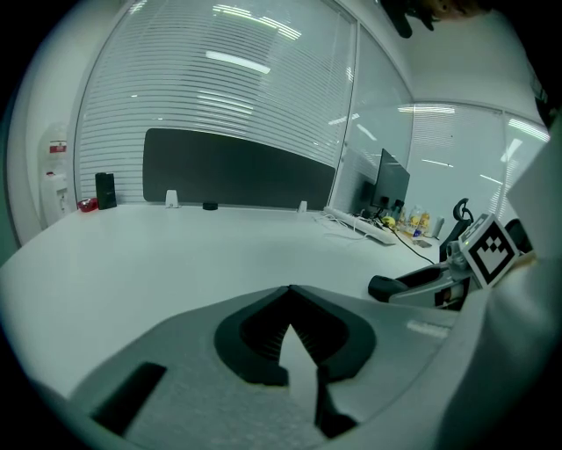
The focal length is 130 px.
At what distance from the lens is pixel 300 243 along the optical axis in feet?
1.051

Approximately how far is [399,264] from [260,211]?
494 millimetres

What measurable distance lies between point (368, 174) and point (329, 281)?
3.078 feet

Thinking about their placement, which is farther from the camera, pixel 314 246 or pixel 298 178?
pixel 298 178

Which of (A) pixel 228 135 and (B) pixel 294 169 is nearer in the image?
(A) pixel 228 135

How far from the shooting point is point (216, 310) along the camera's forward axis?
6.4cm

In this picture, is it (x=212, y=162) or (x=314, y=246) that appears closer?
(x=314, y=246)

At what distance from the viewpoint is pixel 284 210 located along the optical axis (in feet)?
1.923

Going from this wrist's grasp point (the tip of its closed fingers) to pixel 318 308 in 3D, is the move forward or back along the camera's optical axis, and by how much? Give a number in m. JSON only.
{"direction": "back", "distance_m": 0.041}

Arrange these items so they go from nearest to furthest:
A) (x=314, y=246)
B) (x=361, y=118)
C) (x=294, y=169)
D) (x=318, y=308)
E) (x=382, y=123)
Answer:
(x=318, y=308)
(x=314, y=246)
(x=294, y=169)
(x=361, y=118)
(x=382, y=123)

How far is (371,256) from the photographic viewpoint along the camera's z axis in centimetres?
31.8

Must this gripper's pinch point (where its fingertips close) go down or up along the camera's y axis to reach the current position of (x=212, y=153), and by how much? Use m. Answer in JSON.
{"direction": "up", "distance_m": 0.274}

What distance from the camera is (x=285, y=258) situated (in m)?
0.251

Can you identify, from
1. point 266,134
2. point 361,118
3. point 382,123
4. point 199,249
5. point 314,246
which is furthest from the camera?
point 382,123

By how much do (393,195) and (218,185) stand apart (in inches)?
43.48

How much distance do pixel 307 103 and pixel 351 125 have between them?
31.9 cm

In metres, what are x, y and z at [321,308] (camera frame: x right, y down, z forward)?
(0.023, 0.052, 0.067)

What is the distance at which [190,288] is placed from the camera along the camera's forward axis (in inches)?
5.46

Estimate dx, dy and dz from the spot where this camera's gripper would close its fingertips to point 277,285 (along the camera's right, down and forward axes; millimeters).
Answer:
(-17, 41, 73)

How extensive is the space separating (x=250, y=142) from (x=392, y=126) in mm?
1228

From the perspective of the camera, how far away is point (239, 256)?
229 millimetres

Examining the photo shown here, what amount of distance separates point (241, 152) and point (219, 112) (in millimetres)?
163

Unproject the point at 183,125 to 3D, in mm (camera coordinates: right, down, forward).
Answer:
(-325, -313, 314)

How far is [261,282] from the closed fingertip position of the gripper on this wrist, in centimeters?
9.0

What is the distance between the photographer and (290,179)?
0.539m

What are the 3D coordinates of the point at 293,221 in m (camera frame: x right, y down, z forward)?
(0.038, 0.000, 0.475)

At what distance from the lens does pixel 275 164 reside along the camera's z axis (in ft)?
1.597
